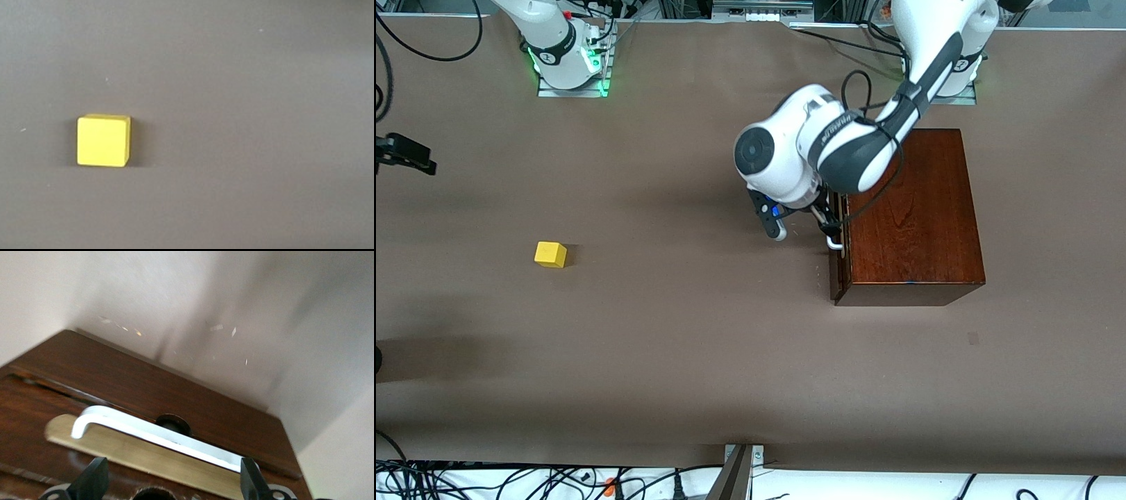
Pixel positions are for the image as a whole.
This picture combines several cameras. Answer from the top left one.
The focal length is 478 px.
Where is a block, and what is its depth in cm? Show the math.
Position in the image: (105, 140)
Edge pixels: (77, 141), (130, 141)
Span in pixels = 130 - 77 = 53 px
Physical span ≈ 5.6 cm
Distance = focal length · physical span / span in pixels = 478 · 5.6 / 53 = 50.5 cm
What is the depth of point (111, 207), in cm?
56.4
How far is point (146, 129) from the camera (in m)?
0.540
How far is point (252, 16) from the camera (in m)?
0.506
